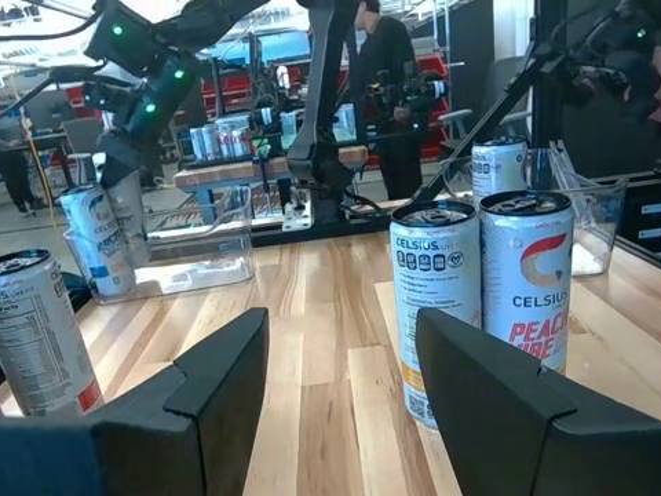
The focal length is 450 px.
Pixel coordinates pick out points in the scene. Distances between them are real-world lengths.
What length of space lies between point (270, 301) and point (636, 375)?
14.96 inches

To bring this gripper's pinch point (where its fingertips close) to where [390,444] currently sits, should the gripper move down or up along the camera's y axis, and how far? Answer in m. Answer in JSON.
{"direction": "down", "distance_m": 0.120}

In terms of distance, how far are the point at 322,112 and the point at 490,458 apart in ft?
2.211

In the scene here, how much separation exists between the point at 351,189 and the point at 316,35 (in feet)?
0.868

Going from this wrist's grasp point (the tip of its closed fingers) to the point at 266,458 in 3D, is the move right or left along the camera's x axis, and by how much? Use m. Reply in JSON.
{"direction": "left", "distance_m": 0.051}

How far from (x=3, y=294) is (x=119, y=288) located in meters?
0.335

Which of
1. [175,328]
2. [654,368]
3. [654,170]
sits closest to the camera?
[654,368]

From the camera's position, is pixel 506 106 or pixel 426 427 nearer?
pixel 426 427

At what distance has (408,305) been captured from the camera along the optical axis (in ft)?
0.976

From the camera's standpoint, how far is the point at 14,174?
145.87 inches

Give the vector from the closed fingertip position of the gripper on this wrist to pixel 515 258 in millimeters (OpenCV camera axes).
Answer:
(106, -14, 162)

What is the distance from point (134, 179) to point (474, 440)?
0.603 meters

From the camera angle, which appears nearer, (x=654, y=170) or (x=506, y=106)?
(x=506, y=106)

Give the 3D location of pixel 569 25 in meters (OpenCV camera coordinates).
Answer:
(0.348, -0.325, 0.666)

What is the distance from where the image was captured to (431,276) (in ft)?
0.910

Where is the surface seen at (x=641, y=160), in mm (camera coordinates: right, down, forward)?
(553, -156, 818)

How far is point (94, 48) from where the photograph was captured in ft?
1.677

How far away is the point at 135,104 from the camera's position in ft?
1.837

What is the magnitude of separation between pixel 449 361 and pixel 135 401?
0.058 metres

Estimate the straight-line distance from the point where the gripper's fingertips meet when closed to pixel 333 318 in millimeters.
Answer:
396

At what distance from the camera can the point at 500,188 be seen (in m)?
0.488

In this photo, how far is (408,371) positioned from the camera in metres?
0.324

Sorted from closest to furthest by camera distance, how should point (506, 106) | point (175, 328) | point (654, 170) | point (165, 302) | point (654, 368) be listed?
point (654, 368) → point (175, 328) → point (165, 302) → point (506, 106) → point (654, 170)

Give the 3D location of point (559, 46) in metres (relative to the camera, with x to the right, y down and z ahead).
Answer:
(0.323, -0.285, 0.643)

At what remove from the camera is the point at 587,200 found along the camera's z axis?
0.511 meters

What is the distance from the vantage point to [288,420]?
0.352m

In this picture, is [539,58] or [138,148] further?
[539,58]
